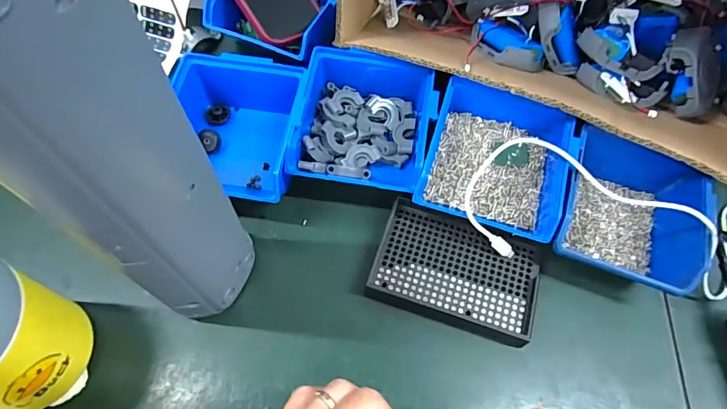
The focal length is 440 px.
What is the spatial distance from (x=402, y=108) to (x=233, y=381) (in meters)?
0.293

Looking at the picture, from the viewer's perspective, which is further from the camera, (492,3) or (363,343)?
(492,3)

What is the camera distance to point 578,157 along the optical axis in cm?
37.1

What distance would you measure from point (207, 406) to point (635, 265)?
372 millimetres

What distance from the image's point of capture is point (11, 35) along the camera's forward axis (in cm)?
12.5

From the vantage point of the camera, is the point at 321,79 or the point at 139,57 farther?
the point at 321,79

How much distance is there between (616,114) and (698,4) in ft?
0.435

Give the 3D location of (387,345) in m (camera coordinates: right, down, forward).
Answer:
(0.019, 0.113, 0.352)

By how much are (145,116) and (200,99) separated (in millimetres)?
268

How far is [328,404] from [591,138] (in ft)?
1.073

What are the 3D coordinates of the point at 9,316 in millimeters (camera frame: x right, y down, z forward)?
(-204, 65, 254)

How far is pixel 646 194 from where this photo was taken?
41.8 cm

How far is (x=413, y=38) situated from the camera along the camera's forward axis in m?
0.440

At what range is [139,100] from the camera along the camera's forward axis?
0.597ft

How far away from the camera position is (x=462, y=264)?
377 millimetres

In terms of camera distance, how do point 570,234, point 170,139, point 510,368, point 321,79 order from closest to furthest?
point 170,139, point 510,368, point 570,234, point 321,79

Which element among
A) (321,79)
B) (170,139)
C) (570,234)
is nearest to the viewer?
(170,139)

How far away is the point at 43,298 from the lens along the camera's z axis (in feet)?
0.955

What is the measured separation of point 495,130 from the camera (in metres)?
0.424

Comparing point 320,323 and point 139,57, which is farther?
point 320,323

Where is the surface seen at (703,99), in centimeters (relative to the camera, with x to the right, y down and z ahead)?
(31.0, -9.6, 40.2)

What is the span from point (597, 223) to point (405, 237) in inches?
6.86

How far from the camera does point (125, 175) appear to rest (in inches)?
7.51
